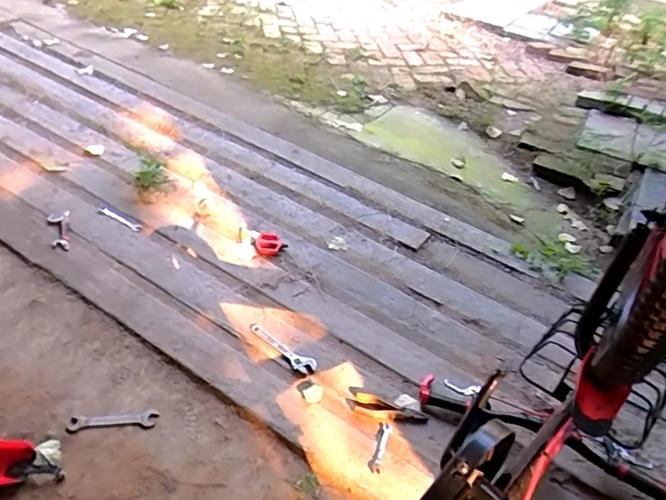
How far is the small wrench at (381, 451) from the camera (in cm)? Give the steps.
Edge pixels: (386, 422), (372, 472)
Real size across the line of sight ≈ 11.4 cm
Size in pixels = √((386 − 372)² + (472 − 422)²) = 52 px
Focal length ≈ 500 px
Distance from the camera = focal length × real size ÷ size in pixels = 500 × 11.4 ÷ 52 = 109.6 cm
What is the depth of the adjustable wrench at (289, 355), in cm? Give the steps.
Edge pixels: (250, 329), (316, 370)
Real size across the line of sight ≈ 19.4 cm
Size in pixels = √((316 − 250)² + (370 − 329)²) = 78 px
Distance from the camera = focal length × real size ÷ size in pixels = 500 × 19.4 ÷ 78 = 124.4 cm
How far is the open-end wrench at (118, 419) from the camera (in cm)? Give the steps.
Edge pixels: (69, 422), (158, 417)
Real size across the line of sight ≈ 19.6 cm
Size in pixels = √((158 − 69)² + (422 − 417)²) = 89 px
Distance from the camera = focal length × real size ÷ size in pixels = 500 × 19.6 ÷ 89 = 110.1 cm
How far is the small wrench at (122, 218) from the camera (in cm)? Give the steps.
Edge pixels: (99, 207), (141, 230)
Real size across the line of sight ≈ 15.0 cm
Size in pixels = √((141 − 99)² + (230 − 207)²) = 48 px
Distance from the camera = focal length × real size ÷ size in pixels = 500 × 15.0 ÷ 48 = 156.2 cm
